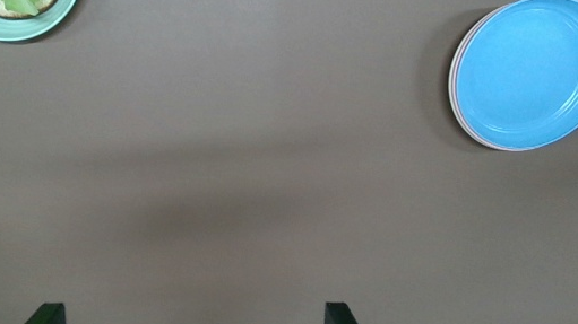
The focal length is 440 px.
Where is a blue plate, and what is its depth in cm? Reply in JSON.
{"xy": [523, 70], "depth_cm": 58.5}
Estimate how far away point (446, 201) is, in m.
0.629
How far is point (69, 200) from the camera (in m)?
0.609
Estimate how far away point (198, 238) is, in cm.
62.6
